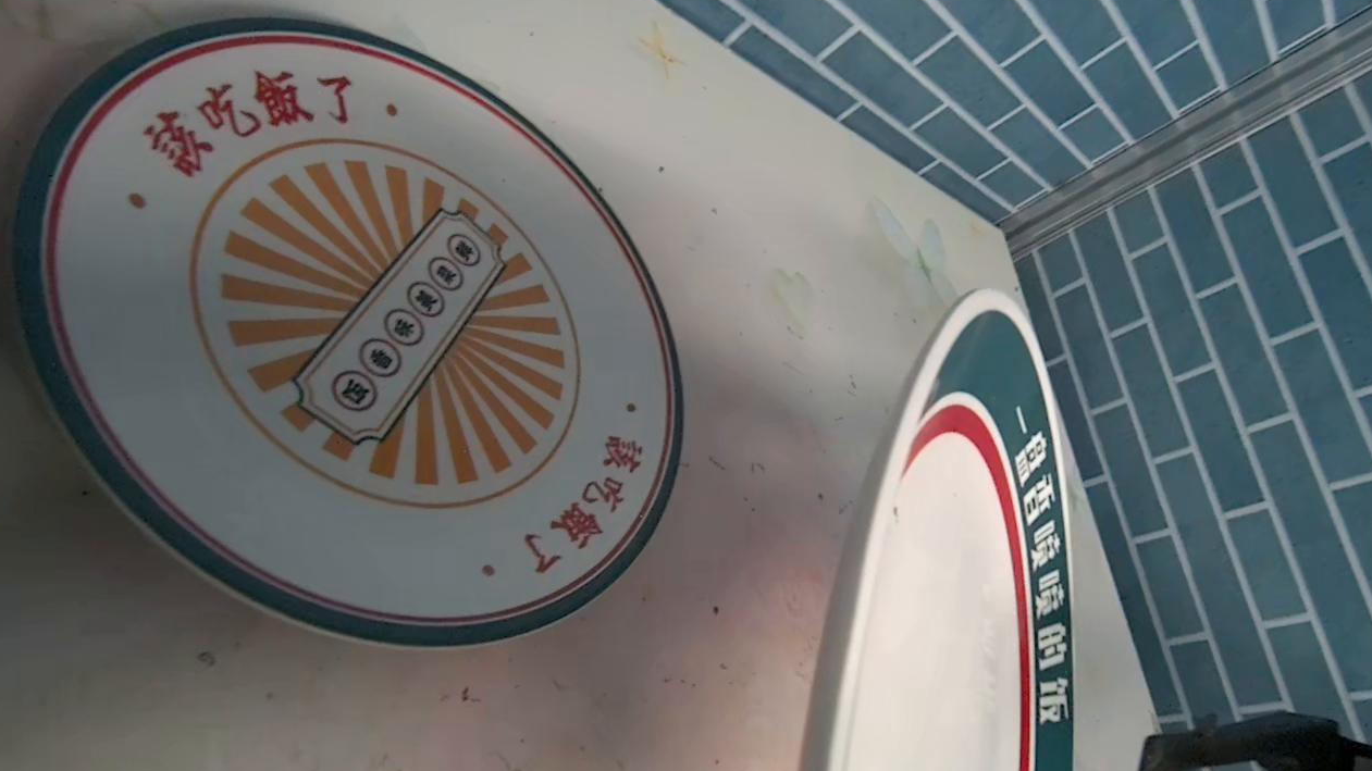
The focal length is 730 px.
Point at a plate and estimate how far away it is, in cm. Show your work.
Position in the image: (346, 327)
Endpoints: (150, 530), (544, 136)
Size in pixels = √((544 − 150)² + (530 − 136)²) = 557 px
Actual size ≈ 17.4 cm
Distance = focal length × actual size / size in pixels = 730 × 17.4 / 557 = 22.8 cm
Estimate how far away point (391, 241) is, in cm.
23.1
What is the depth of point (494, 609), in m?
0.21
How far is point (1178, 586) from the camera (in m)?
0.69
